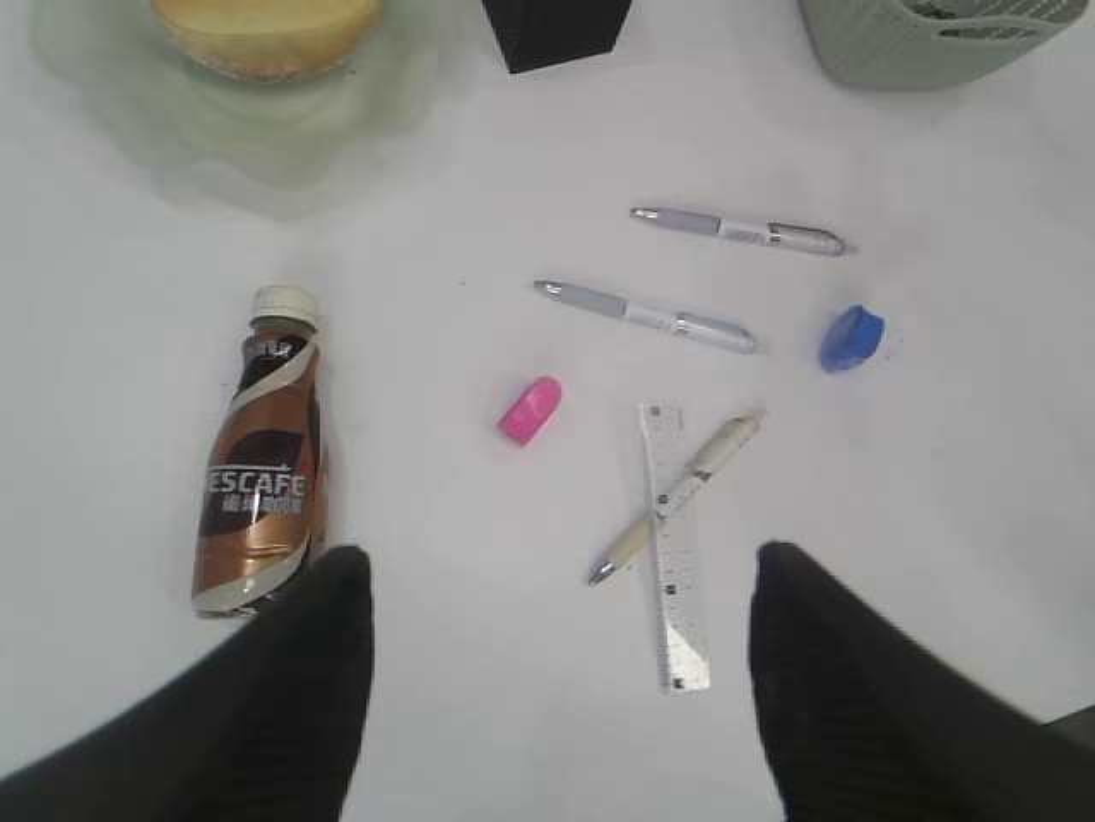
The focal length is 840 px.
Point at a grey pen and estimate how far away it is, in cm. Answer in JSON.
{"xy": [705, 329], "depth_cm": 50.3}
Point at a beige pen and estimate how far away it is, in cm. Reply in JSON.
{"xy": [739, 428], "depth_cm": 49.1}
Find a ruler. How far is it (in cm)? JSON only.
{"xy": [681, 625], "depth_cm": 46.5}
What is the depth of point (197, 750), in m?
0.071
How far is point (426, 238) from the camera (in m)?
0.490
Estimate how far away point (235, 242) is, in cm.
46.9
